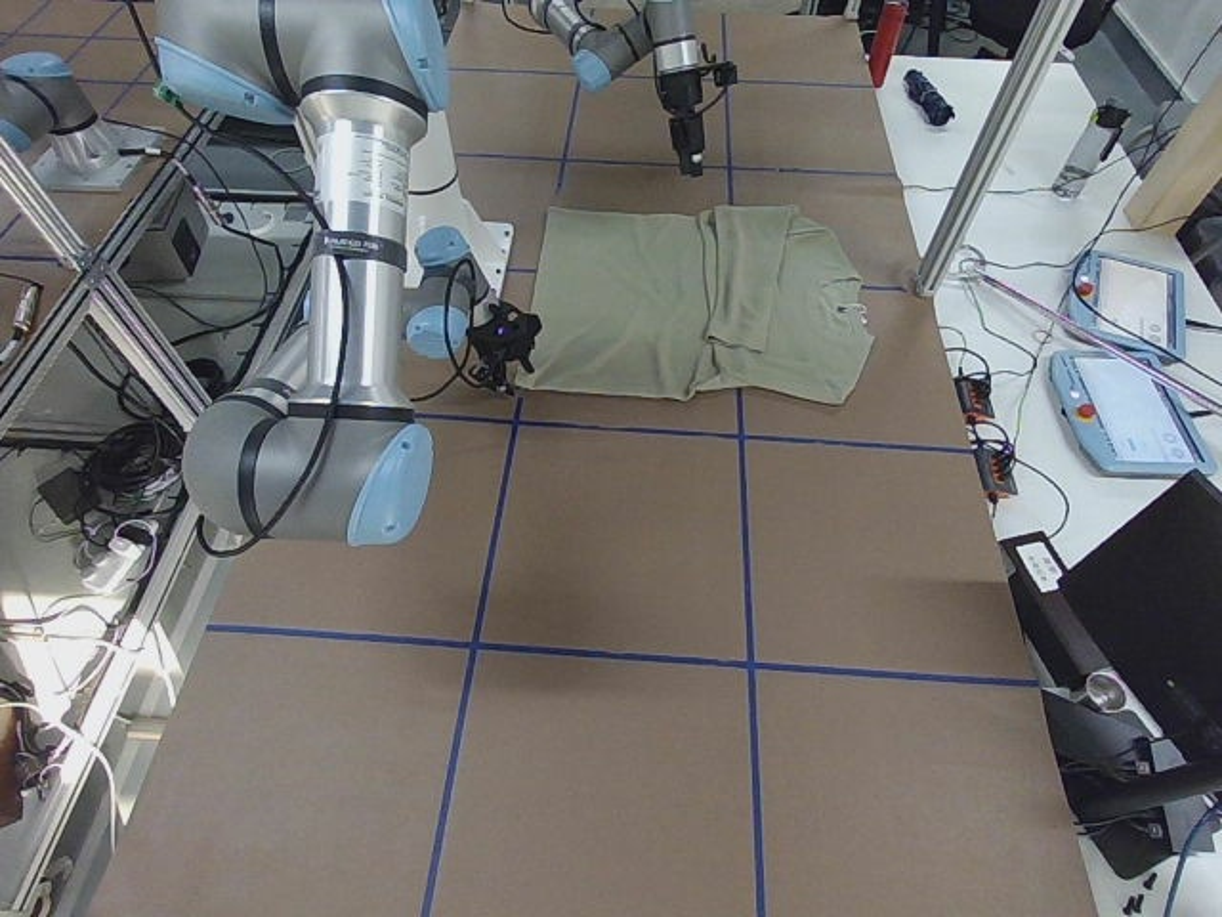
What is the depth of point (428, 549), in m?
1.107
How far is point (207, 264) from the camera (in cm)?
255.9
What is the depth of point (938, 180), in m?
1.835
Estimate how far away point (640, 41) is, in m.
1.283
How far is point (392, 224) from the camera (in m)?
0.660
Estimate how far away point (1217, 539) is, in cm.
77.1
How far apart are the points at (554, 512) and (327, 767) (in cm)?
47.4
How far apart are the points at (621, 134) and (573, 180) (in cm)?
22.3
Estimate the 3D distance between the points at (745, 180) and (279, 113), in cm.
121.4
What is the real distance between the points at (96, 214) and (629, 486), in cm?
142.6
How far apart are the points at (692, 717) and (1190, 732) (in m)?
0.621
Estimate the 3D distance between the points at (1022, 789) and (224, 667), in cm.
109.1
